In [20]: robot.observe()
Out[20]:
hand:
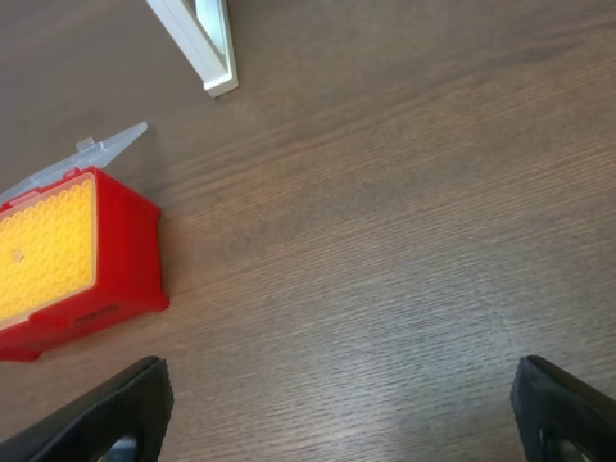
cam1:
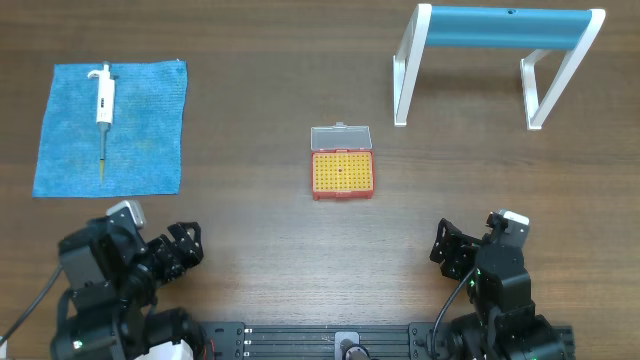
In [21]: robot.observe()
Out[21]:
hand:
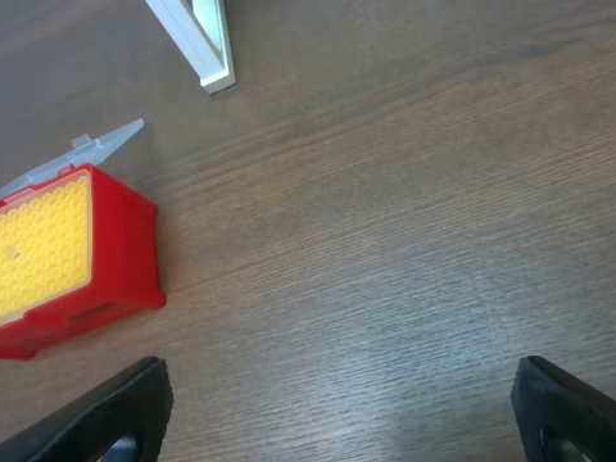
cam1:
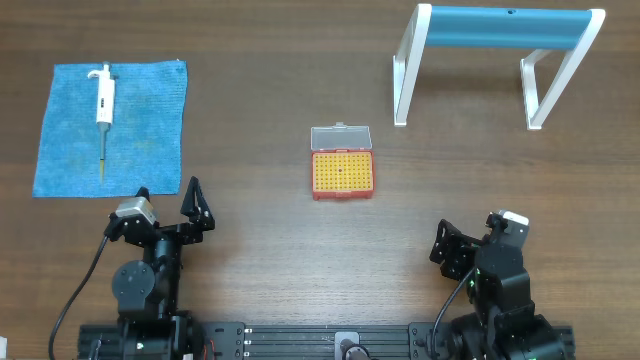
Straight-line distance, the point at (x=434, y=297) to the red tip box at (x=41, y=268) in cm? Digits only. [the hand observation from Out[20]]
22.9
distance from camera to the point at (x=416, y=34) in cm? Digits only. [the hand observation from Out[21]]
29.4
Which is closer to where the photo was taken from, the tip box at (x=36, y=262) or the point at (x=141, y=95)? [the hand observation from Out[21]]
tip box at (x=36, y=262)
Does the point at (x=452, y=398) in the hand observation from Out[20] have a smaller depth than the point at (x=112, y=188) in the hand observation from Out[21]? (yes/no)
Yes.
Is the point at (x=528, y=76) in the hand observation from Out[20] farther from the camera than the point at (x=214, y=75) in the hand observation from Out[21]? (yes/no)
No.
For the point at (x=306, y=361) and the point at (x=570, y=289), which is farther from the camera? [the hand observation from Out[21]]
point at (x=306, y=361)
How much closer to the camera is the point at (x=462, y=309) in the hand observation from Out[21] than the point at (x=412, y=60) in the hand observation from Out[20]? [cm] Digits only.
7.4
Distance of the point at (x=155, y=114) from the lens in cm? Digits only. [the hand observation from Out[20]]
36.3
